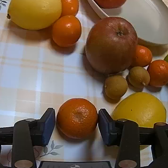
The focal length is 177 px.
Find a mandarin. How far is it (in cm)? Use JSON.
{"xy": [76, 117], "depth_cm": 14.0}
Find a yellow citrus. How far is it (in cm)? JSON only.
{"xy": [140, 109], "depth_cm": 15.0}
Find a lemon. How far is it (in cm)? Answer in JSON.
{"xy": [35, 6], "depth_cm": 17.8}
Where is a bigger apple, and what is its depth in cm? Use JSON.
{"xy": [111, 45], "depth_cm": 17.6}
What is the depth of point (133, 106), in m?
0.155
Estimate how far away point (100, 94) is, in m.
0.203
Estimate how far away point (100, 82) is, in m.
0.211
